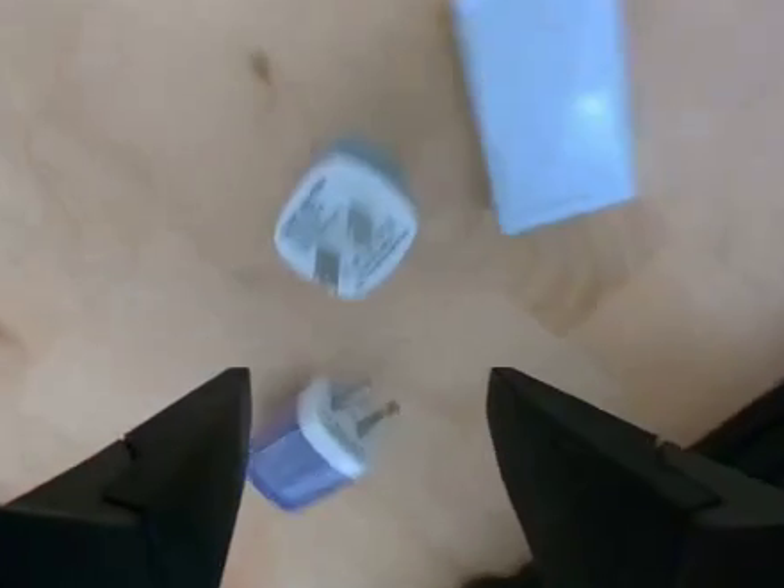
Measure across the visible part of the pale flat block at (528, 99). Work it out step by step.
Real size ≈ 4.0 cm
Opposite edges: (471, 104), (626, 92)
Size in pixels = sqrt((626 - 471)^2 + (104 - 92)^2) = 155 px
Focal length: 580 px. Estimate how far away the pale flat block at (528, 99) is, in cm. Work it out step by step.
Distance = focal length * real size / size in pixels = 580 * 4.0 / 155 = 15.0 cm
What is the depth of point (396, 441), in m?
0.215
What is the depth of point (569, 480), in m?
0.078
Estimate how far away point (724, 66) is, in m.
0.150
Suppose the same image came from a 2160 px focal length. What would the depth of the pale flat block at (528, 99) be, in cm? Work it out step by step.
Distance = focal length * real size / size in pixels = 2160 * 4.0 / 155 = 55.7 cm
